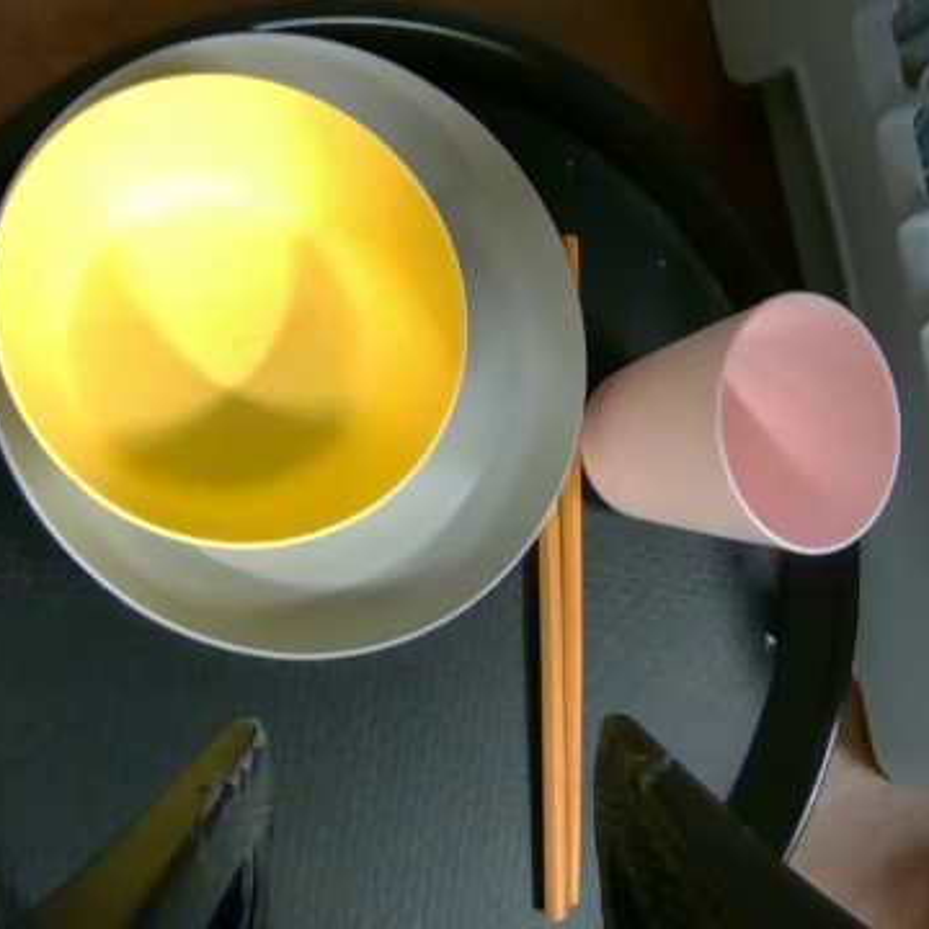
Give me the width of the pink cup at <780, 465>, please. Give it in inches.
Just about 3.8 in.
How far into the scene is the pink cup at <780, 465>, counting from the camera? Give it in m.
I'd say 0.282 m.
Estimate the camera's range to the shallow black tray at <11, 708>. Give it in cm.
Roughly 23.0 cm from the viewpoint.
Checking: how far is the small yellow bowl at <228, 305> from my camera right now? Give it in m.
Depth: 0.258 m.
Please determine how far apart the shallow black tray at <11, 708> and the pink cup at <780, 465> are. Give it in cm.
Approximately 24.8 cm.
